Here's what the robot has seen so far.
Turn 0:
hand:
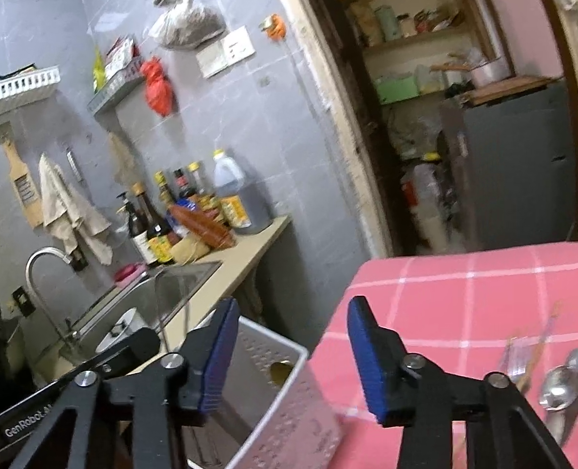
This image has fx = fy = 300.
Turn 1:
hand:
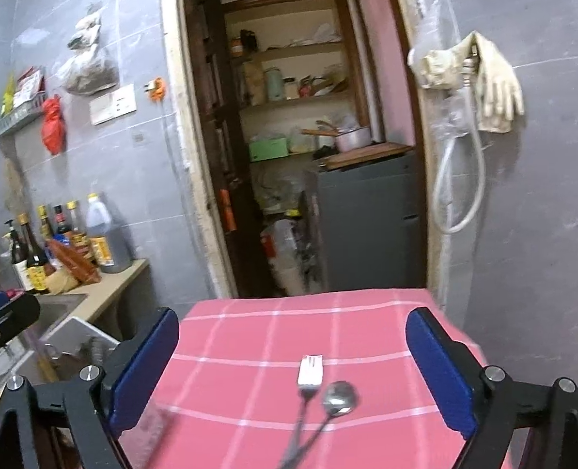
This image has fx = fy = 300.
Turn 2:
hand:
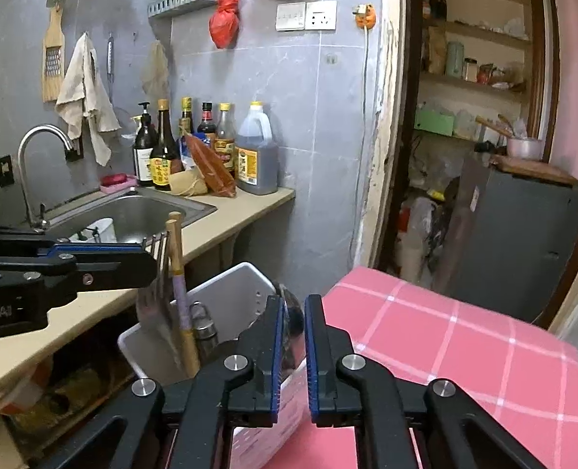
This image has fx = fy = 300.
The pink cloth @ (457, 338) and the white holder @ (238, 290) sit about 317mm from each other.
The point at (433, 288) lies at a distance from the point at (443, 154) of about 869mm.
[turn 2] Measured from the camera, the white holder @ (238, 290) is 222mm away.
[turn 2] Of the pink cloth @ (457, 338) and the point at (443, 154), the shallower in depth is the pink cloth @ (457, 338).
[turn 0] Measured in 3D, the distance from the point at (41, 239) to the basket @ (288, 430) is 886mm.
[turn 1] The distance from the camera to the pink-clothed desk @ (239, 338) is 462mm.
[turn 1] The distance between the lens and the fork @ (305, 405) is 326mm.
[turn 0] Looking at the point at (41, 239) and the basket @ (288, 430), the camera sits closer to the basket @ (288, 430).
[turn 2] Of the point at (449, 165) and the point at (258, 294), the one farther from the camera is the point at (449, 165).
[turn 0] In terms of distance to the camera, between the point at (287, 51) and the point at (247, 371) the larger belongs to the point at (287, 51).
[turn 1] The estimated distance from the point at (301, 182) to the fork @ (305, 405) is 1808mm.
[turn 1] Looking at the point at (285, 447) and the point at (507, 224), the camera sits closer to the point at (285, 447).
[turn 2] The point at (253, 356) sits 85mm from the camera.
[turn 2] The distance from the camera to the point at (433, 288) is 1596mm.
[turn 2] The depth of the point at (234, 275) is 217mm.
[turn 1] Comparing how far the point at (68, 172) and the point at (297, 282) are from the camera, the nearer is the point at (68, 172).
